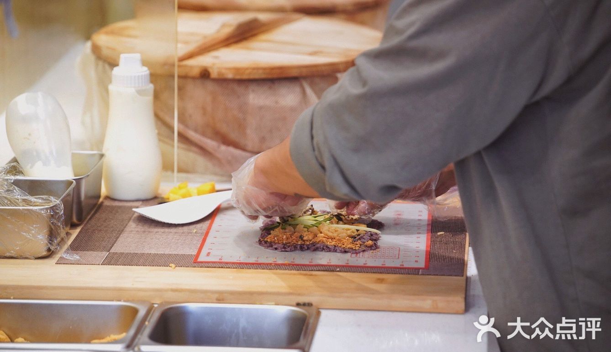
Which one is closer to the lens, the checkered placemat near (184, 243) or pixel (503, 285), in this image?

pixel (503, 285)

depth of the white squeeze bottle near (131, 133)

about 1.256m

How far is the purple rice patty near (319, 245) from me, looking through this camera?

about 1.159m

So how far away from us is pixel (83, 244) in this picture?

about 1.165m

Estimate the camera's range to pixel (323, 264).

about 1.123m

Looking at this photo, what's the depth of pixel (129, 90)?

about 1.239m

Now find how far the white squeeze bottle near (131, 133) is from the purple rice patty near (319, 245).

about 0.279m

